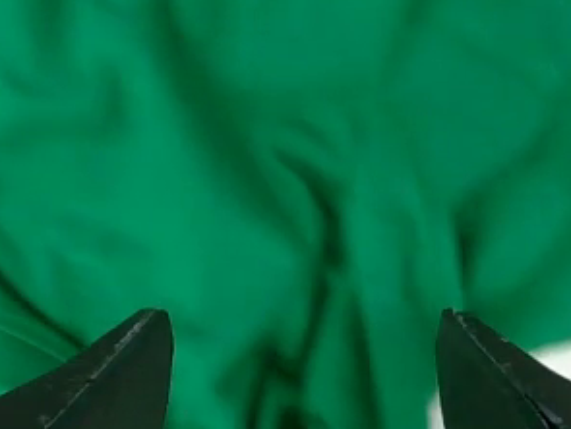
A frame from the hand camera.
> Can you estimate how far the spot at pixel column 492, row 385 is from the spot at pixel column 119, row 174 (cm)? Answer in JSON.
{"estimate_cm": 15.3}
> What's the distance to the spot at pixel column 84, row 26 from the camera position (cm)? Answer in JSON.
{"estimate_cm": 21.4}
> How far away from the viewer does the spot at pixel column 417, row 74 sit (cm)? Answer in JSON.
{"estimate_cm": 19.5}
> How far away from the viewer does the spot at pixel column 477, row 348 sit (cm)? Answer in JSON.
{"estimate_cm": 11.6}
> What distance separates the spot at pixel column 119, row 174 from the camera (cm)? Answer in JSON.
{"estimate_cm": 23.0}
